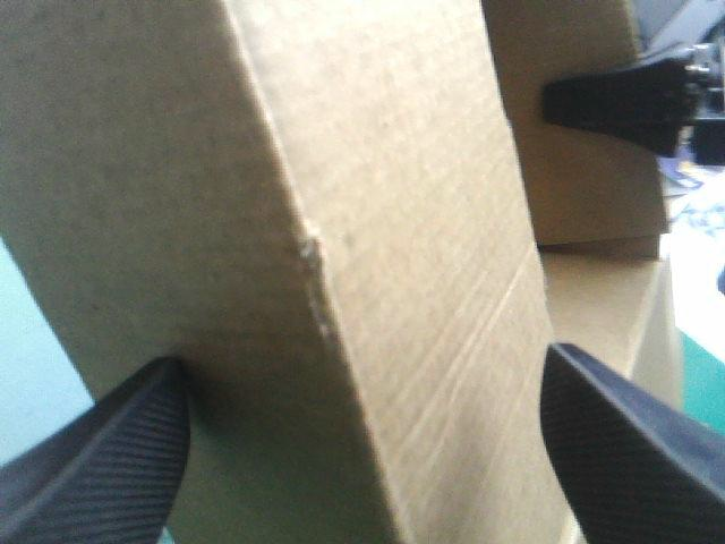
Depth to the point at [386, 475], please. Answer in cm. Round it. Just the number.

10

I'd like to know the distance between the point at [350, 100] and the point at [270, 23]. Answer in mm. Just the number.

22

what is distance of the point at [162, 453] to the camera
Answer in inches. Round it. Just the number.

4

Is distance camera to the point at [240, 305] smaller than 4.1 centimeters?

No

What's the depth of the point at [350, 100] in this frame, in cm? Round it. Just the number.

11

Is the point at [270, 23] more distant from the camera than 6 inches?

No

